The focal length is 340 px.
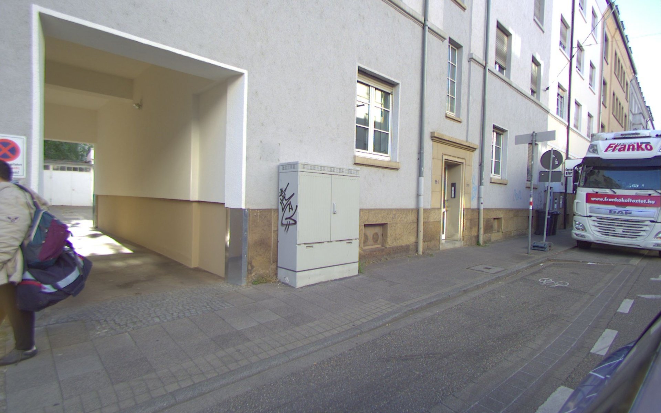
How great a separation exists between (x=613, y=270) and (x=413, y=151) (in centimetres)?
509

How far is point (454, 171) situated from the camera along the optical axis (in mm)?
10179

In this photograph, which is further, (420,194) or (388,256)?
(420,194)

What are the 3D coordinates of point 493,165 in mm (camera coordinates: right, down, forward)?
(5678, -1230, 11594)

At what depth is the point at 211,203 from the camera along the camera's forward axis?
601 centimetres

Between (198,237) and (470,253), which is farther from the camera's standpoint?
(470,253)

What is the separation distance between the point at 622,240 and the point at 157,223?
1275 centimetres

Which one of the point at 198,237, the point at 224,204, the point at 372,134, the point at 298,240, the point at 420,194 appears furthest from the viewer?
the point at 420,194

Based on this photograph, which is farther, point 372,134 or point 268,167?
point 372,134

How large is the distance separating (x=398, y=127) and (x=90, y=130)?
1117cm

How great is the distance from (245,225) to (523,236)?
38.1ft

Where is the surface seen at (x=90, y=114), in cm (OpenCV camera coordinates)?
(-849, -307, 1233)

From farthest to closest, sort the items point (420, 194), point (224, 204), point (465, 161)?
point (465, 161) > point (420, 194) > point (224, 204)

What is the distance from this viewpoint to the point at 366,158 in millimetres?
6901

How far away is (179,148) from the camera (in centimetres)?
657

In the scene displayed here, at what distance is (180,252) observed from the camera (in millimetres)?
6753

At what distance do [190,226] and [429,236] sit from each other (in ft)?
18.6

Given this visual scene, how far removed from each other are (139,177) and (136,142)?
0.94m

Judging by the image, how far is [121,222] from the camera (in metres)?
10.2

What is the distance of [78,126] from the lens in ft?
39.6

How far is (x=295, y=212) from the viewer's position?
5.17 meters

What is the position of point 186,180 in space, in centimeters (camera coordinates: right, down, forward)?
(-258, -39, 632)

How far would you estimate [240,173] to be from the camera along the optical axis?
5133 mm
